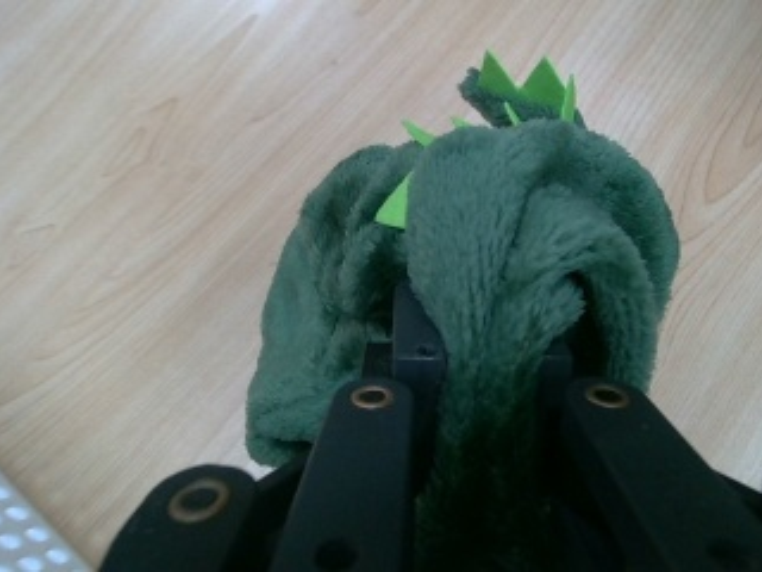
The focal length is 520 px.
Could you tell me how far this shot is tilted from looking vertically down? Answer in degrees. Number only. 17
